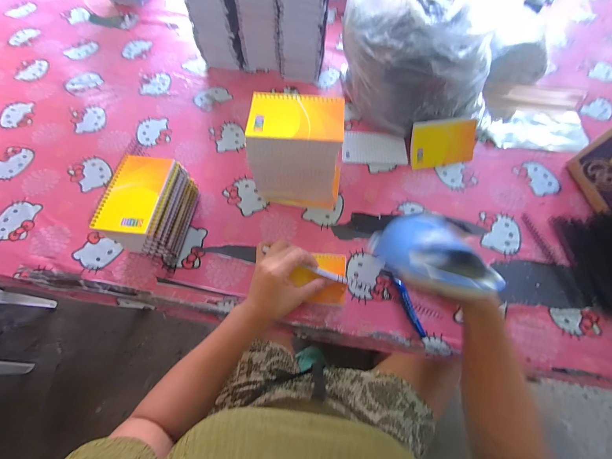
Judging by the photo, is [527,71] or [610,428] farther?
[610,428]

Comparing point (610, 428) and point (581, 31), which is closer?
point (581, 31)

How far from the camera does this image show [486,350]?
1.047 ft

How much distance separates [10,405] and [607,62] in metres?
2.328

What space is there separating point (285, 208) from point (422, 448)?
494 millimetres

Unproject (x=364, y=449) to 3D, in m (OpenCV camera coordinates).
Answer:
(0.051, 0.190, 0.231)

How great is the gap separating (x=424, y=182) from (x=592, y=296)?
0.314m

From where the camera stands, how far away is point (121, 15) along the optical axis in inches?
30.62

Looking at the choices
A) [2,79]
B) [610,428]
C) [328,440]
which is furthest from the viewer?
[610,428]

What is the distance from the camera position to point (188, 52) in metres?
0.695

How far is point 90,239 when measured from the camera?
0.471 metres

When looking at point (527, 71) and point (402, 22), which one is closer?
point (402, 22)

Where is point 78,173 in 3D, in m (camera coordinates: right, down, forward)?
(-0.457, -0.112, 0.534)

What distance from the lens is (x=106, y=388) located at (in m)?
1.119

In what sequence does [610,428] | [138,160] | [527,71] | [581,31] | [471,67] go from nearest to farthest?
[138,160] < [471,67] < [527,71] < [581,31] < [610,428]

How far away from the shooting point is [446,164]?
1.803 feet

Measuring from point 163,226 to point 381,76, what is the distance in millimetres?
444

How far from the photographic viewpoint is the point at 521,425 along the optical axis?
0.959ft

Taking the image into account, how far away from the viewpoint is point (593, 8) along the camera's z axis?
0.828 metres

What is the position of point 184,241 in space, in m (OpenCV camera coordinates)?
(-0.213, 0.021, 0.467)

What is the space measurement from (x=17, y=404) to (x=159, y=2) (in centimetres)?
161.1

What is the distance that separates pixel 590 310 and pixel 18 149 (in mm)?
1095

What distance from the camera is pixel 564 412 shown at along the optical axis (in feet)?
3.503
